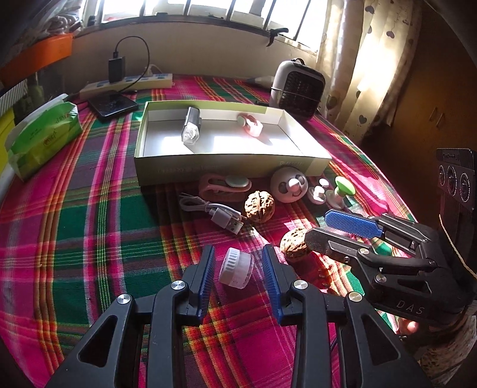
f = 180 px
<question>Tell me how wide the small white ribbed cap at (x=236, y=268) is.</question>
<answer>2.1 centimetres</answer>
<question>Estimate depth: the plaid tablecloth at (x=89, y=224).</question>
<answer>12.8 centimetres</answer>
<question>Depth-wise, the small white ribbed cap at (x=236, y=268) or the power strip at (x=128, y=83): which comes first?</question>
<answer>the small white ribbed cap</answer>
